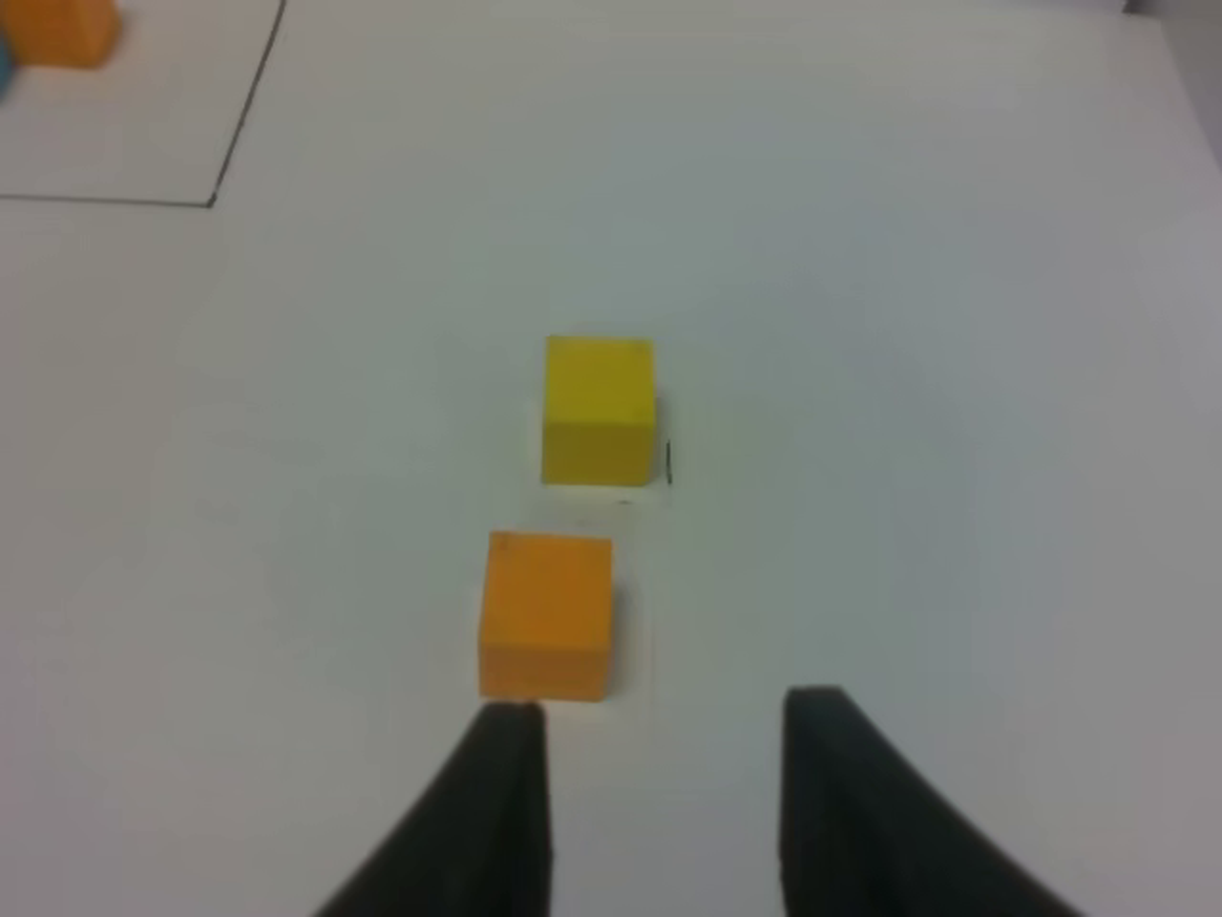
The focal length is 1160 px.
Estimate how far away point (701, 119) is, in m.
0.596
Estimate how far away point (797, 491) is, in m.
0.451
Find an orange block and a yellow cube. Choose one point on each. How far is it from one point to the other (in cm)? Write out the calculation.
Orange block: pixel (545, 629), depth ≈ 35.9 cm
Yellow cube: pixel (600, 402), depth ≈ 41.8 cm
Difference across the image ≈ 7.5 cm
Depth difference = 41.8 - 35.9 = 5.9 cm
Total distance = √(difference across the image² + depth difference²) = √(7.5² + 5.9²) = 9.5 cm
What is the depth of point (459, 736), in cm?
37.7
